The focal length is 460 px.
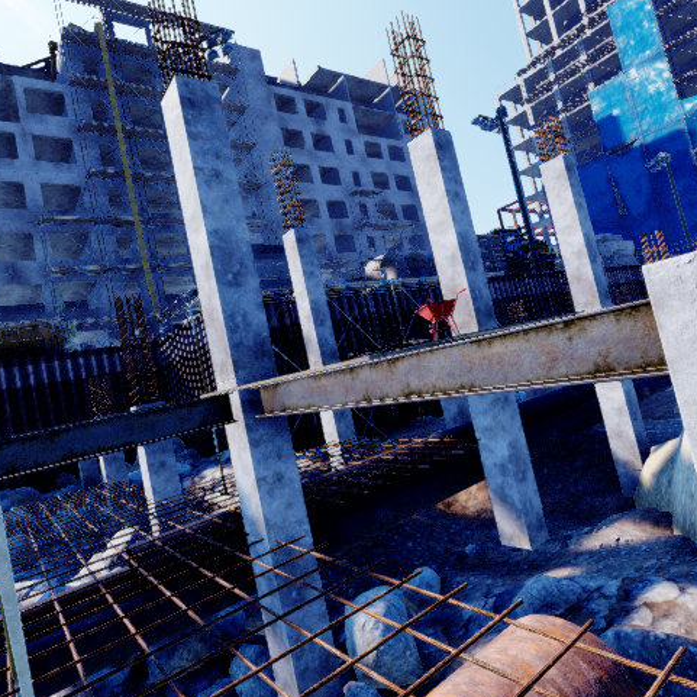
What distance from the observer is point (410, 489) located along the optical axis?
32.7 feet

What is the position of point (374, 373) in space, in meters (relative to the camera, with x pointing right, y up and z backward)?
(0.21, -0.22, -4.14)

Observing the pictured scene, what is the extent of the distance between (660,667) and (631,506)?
7697 mm

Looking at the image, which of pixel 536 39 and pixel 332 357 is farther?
pixel 536 39

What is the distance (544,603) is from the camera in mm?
7128

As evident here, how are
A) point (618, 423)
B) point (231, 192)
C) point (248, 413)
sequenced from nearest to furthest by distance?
1. point (248, 413)
2. point (231, 192)
3. point (618, 423)

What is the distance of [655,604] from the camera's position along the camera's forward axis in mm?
6307

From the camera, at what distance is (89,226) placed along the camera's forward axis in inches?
1396

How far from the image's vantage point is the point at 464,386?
344cm

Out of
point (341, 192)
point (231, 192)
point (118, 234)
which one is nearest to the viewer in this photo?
point (231, 192)

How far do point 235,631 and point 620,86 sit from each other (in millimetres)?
70158

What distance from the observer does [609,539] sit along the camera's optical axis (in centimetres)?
950

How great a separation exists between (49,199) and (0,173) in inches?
208

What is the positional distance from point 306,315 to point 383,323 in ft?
26.7

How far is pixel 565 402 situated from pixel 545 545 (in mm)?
5280

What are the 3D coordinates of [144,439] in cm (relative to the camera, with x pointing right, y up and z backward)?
(-234, -103, -507)

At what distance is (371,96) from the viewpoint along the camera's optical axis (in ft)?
208

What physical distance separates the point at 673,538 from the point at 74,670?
9918mm

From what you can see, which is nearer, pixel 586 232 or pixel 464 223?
pixel 464 223

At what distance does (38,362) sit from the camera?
61.6 ft

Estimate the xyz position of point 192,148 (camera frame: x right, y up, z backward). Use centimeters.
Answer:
(-203, 257, -577)

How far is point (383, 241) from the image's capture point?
5632 cm
